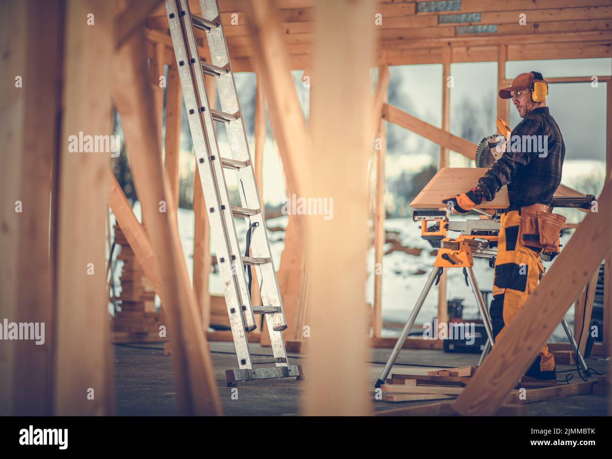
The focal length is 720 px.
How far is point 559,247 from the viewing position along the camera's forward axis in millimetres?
5216

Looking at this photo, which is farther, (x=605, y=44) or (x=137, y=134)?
(x=605, y=44)

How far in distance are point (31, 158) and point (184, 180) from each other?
1051 centimetres

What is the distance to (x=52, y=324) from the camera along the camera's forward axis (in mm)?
3273

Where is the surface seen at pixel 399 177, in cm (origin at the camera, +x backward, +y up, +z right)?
(-1192, 86, 154)

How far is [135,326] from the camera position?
9246 millimetres

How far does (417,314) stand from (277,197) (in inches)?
320

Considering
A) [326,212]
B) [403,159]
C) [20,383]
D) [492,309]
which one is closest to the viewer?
[326,212]

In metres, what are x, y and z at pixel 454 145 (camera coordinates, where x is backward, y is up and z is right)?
(-8.54, 0.99, 1.75)

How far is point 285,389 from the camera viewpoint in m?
4.95

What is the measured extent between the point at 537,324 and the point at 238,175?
8.96 feet

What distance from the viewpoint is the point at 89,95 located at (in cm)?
329

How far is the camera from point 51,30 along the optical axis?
3291 mm

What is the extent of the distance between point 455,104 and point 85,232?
305 inches

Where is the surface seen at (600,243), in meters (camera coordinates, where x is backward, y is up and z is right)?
(-3.17, -0.06, 1.29)

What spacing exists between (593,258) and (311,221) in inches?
52.2

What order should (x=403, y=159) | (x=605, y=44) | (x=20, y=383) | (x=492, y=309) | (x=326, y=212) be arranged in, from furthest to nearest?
(x=403, y=159) > (x=605, y=44) > (x=492, y=309) > (x=20, y=383) > (x=326, y=212)

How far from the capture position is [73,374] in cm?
322

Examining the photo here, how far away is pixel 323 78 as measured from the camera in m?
2.70

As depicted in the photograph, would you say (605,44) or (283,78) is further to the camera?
(605,44)

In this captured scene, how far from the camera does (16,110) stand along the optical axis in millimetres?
3266

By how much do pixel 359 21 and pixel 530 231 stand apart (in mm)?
2634

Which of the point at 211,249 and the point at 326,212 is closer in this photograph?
the point at 326,212
